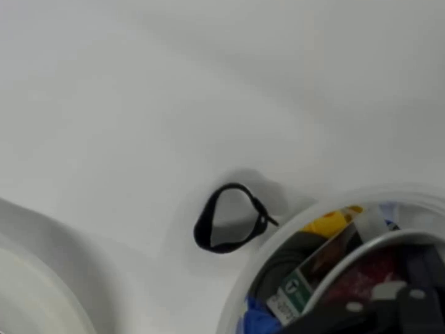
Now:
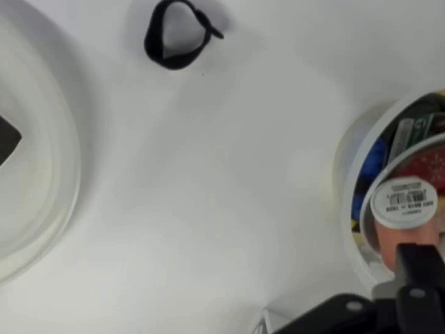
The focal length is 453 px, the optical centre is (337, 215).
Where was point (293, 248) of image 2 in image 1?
out of view
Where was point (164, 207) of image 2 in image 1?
out of view
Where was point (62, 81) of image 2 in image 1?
[75, 282]
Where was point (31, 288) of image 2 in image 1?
out of view
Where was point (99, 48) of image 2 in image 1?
[110, 239]
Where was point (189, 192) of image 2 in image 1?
out of view
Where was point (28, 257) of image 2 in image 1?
out of view
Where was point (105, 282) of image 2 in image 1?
out of view
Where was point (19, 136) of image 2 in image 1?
out of view
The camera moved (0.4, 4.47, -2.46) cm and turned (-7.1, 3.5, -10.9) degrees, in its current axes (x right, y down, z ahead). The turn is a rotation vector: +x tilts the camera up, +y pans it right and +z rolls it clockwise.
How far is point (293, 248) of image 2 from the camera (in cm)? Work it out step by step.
In image 1: out of view, so can't triangulate
Depth by eye: about 26.8 cm
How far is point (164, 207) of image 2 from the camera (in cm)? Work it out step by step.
In image 1: out of view, so can't triangulate
Depth by eye: about 24.0 cm
